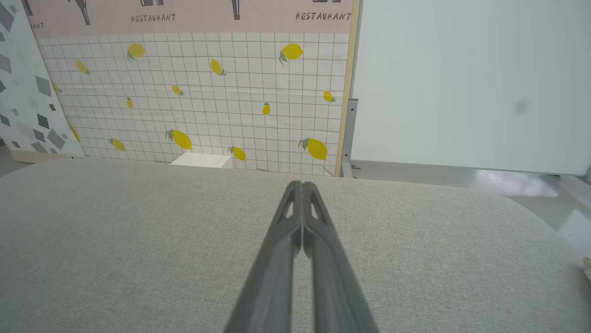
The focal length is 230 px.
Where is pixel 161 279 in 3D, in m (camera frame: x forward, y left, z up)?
(0.235, 0.138, -0.116)

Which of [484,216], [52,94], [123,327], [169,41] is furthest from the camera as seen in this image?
[52,94]

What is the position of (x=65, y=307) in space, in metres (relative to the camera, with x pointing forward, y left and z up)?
(0.205, 0.217, -0.133)

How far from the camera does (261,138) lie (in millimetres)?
902

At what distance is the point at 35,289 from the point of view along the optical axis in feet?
0.71

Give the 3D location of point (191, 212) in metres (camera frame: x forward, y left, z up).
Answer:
(0.325, 0.146, -0.065)

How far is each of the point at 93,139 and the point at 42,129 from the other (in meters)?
0.28

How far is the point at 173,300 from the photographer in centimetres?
21.7

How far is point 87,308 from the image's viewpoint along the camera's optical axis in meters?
0.20

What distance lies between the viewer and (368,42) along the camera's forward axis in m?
0.84

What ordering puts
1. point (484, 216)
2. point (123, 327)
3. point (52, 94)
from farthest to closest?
point (52, 94) → point (484, 216) → point (123, 327)

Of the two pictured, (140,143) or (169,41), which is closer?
(169,41)

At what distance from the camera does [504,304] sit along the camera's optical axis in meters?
0.23

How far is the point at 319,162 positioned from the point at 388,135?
0.33 m

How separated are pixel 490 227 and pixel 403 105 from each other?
0.69 metres

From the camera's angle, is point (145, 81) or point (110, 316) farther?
point (145, 81)

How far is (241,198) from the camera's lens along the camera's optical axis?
0.36m

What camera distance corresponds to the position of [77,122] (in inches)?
39.05

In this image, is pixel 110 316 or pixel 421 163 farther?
pixel 421 163

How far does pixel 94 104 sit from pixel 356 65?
107.4cm

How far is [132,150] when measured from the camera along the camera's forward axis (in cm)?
102.3

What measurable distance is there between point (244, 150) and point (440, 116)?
0.79m

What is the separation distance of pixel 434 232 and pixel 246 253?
0.822ft
